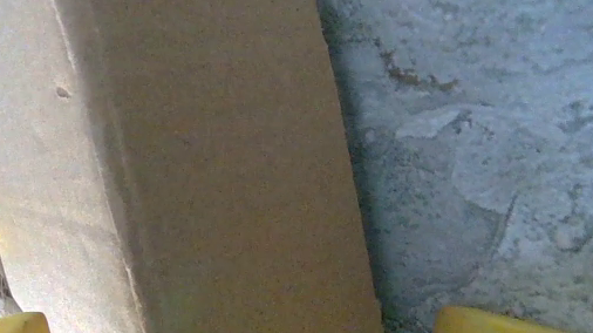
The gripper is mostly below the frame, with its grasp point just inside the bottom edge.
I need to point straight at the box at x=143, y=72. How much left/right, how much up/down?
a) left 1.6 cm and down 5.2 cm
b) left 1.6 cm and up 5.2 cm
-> b) left 1.6 cm and up 5.2 cm
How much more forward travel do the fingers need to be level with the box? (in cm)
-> 0.5 cm
